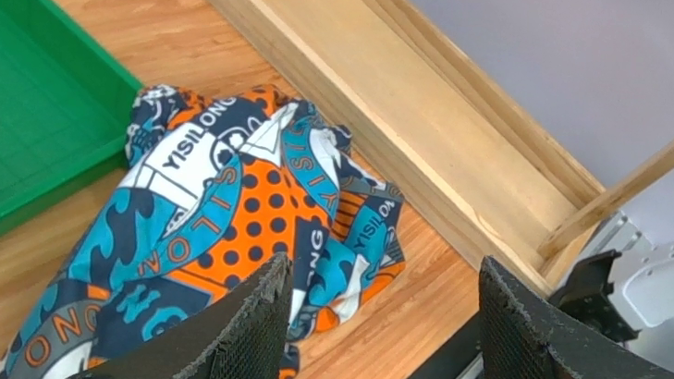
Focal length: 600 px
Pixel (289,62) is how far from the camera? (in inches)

29.4 in

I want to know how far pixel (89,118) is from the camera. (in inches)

24.1 in

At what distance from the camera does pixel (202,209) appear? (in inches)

18.9 in

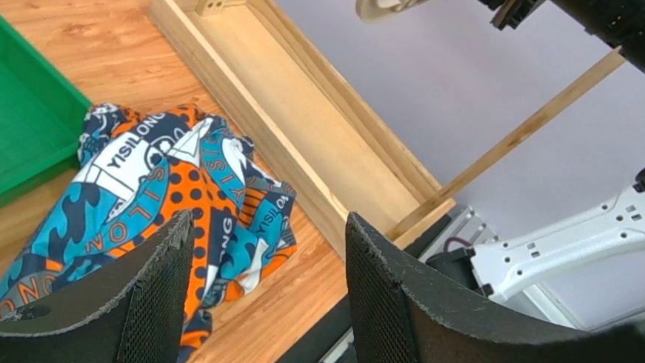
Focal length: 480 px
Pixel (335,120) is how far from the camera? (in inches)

34.2 in

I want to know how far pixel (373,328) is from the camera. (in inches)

4.2 in

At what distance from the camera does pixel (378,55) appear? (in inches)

35.4 in

